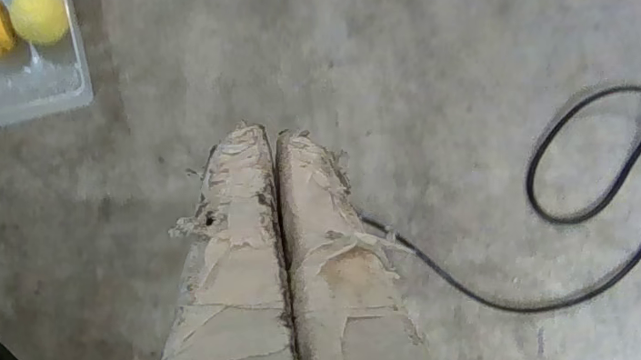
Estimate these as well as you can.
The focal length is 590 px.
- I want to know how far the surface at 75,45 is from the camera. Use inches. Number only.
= 22.3
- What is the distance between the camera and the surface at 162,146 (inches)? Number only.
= 24.8
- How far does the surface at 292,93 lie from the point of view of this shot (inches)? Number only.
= 25.8
